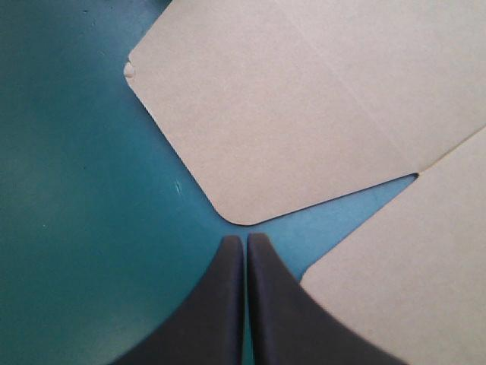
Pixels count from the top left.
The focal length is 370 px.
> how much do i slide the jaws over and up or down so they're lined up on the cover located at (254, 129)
Right 8 mm, up 14 mm.
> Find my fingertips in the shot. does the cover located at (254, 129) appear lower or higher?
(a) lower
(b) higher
(b) higher
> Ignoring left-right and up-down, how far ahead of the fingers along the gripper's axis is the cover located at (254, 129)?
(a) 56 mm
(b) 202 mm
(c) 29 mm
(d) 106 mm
(d) 106 mm
